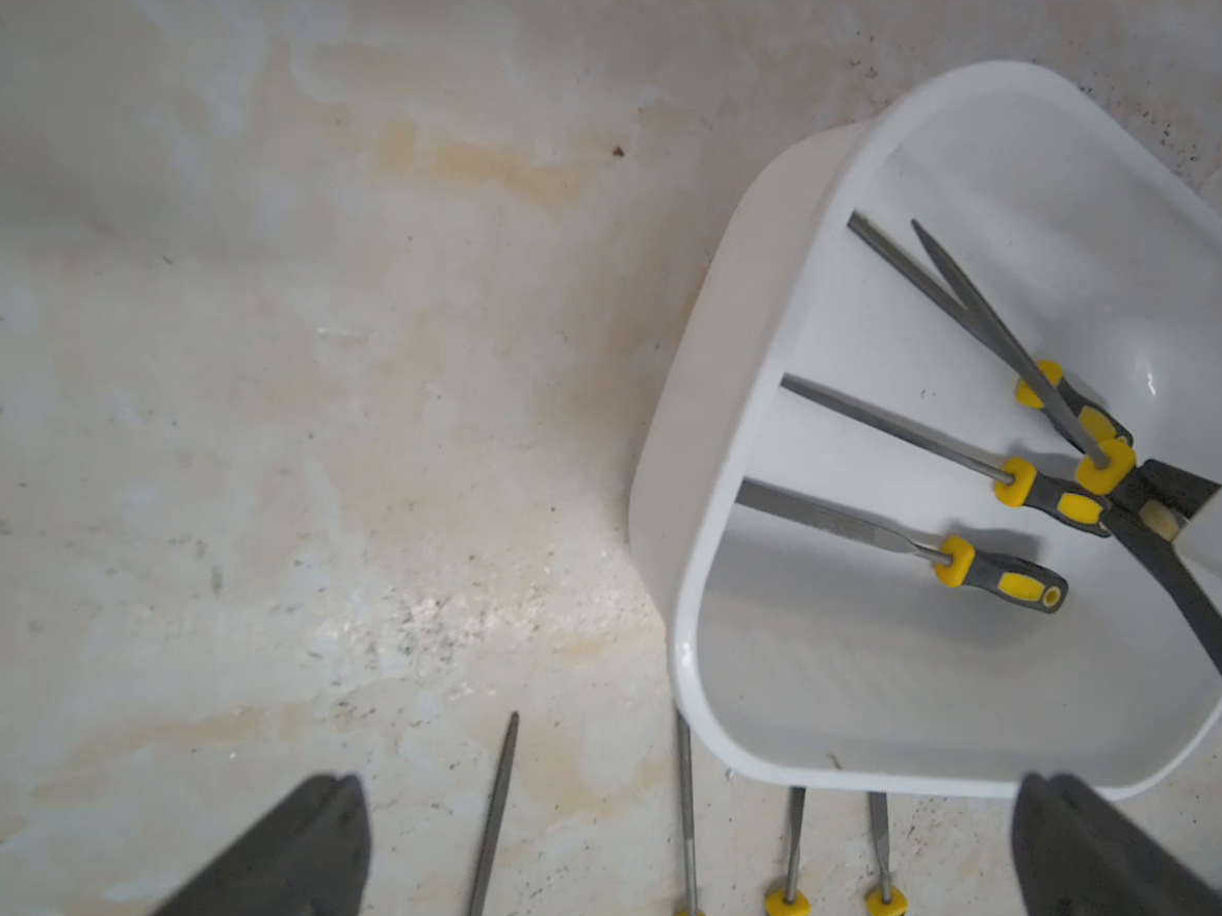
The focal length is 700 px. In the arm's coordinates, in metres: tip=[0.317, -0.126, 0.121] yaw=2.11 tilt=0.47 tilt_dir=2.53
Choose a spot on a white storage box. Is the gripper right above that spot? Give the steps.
White storage box: at (864, 677)
Going straight down, the gripper lands at: (494, 482)
Gap right in the picture ≈ 0.111 m
Gap up in the picture ≈ -0.075 m
Picture right, in the arm's axes = (cos(yaw), sin(yaw)) = (cos(2.11), sin(2.11)) = (-0.513, 0.858)
Picture up, in the arm's axes = (-sin(yaw), cos(yaw)) = (-0.858, -0.513)
Move = gap right · picture right + gap up · picture up = 0.111 · (-0.513, 0.858) + (-0.075) · (-0.858, -0.513) = (0.007, 0.134) m
New position = tip + move = (0.317, -0.126) + (0.007, 0.134) = (0.324, 0.008) m
Length of the move = √(0.007² + 0.134²) = 0.134 m
Lined up (within 0.02 m)? 0.134 ≥ 0.02, so no
